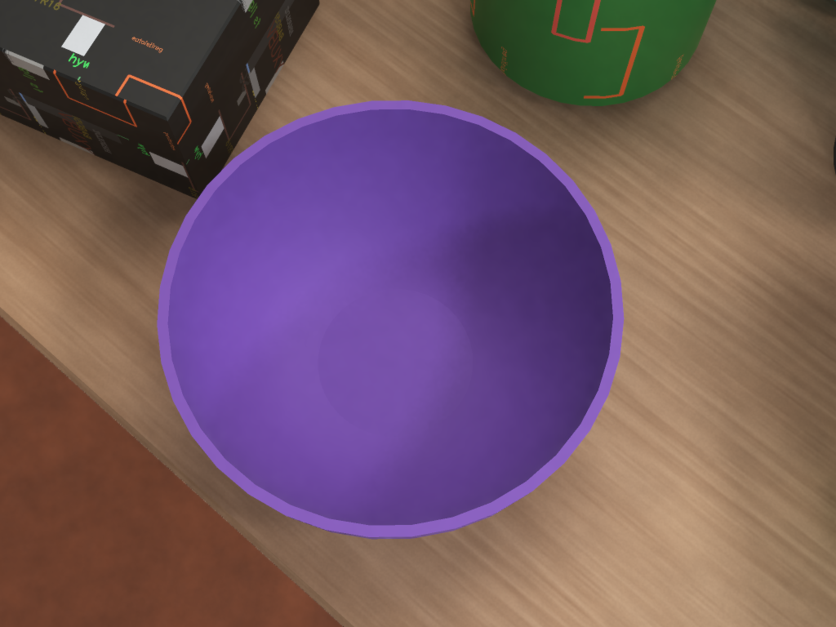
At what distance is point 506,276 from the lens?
35.1 cm

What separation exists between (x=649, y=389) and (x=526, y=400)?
45mm

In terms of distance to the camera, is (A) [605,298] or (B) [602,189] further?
(B) [602,189]

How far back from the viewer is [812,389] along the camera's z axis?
1.152 ft

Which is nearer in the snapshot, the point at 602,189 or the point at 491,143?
the point at 491,143

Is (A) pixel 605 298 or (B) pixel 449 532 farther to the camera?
(B) pixel 449 532

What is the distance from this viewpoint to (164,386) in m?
0.353

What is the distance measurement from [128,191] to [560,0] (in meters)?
0.161

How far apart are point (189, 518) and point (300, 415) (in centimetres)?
95.3

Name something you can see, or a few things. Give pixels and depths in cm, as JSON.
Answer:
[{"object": "bowl", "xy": [390, 319], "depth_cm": 35.6}]

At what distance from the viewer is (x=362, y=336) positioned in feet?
1.162

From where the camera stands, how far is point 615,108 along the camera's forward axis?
38.8 centimetres

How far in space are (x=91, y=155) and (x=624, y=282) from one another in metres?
0.192

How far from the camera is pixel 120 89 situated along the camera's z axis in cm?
32.7

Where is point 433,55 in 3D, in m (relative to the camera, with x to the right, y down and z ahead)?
(0.006, -0.095, 0.396)

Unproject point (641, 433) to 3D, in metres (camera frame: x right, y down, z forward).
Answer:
(0.072, 0.038, 0.347)

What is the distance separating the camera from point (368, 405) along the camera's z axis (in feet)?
1.136

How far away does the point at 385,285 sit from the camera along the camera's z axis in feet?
1.182
